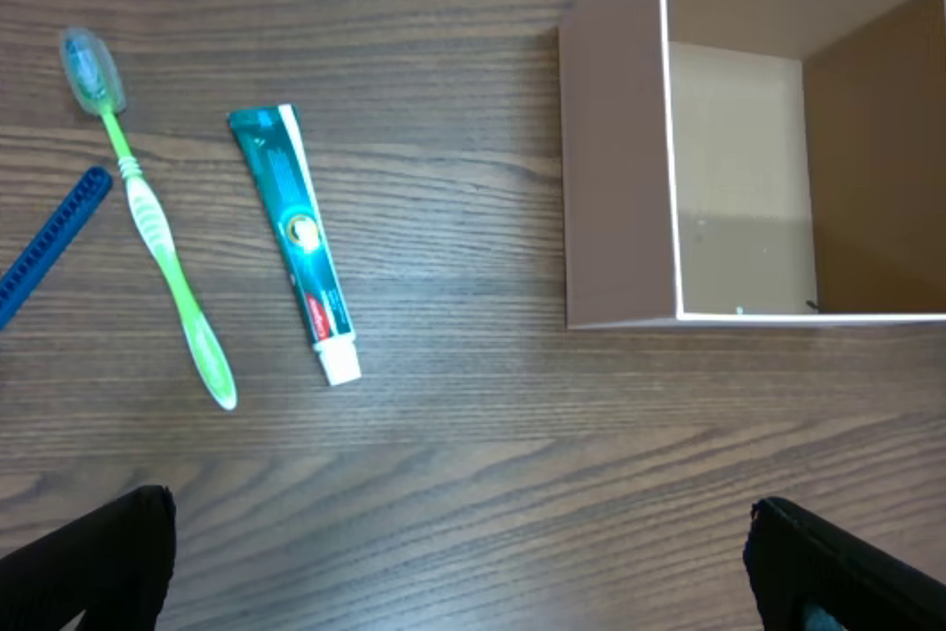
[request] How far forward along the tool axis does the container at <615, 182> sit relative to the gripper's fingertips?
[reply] 0.206 meters.
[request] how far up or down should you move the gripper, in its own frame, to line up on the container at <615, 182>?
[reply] 0.004 meters up.
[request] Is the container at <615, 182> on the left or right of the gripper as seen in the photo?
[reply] Right.
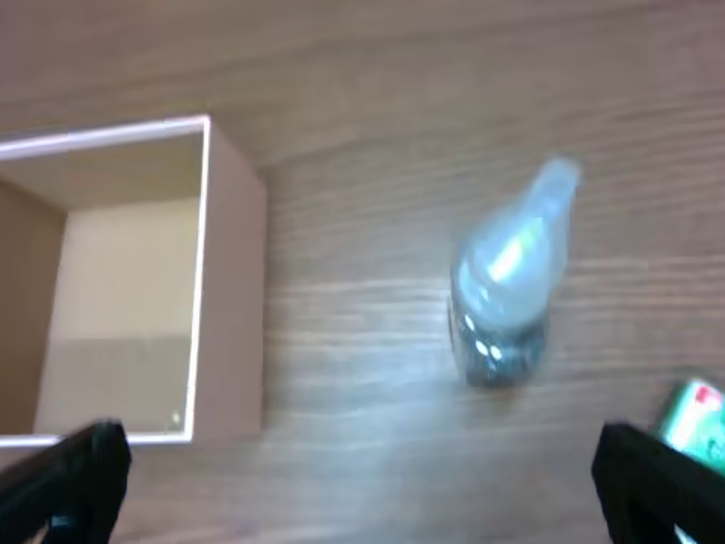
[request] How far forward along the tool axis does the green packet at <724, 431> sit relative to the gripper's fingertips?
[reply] 0.138 meters.
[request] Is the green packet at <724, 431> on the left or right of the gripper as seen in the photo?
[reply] Right.
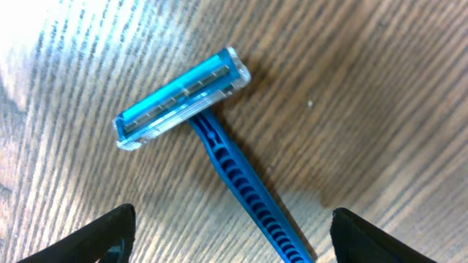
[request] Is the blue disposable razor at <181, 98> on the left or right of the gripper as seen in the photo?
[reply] Left.
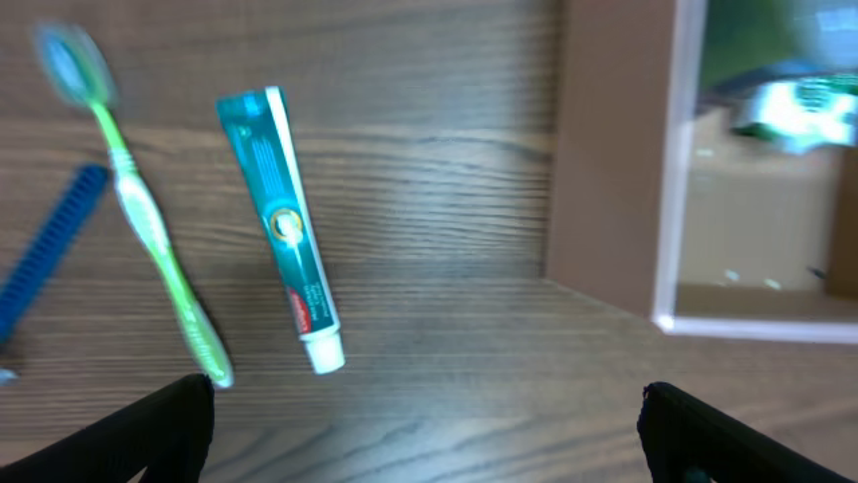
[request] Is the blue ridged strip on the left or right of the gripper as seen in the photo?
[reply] Left.
